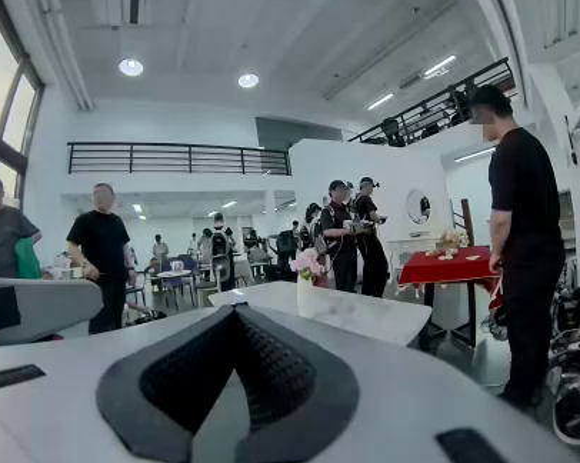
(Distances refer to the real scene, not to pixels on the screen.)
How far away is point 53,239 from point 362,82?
9.614 metres

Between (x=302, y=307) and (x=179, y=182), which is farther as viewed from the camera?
(x=179, y=182)

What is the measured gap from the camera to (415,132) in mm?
4871

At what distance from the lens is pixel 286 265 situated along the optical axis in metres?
4.189

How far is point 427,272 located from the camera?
1620 millimetres

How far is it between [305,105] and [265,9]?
11.861 ft

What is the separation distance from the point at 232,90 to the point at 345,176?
4030mm

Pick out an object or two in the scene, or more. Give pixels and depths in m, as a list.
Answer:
- flowers (312, 262): 0.945 m

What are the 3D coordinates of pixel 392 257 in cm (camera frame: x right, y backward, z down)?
(184.1, -391.5, 49.5)

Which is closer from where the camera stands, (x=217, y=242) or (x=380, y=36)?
(x=217, y=242)

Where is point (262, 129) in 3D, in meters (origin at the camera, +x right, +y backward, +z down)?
(-0.747, -5.975, -3.043)

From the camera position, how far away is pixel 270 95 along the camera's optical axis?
5933mm

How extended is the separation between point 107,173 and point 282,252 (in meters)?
4.175

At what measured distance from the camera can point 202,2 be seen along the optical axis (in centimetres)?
261.2

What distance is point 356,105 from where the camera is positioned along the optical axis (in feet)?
24.744

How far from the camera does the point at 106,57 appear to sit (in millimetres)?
2867

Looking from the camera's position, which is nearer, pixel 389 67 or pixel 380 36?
pixel 380 36

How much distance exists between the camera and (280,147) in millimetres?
6272
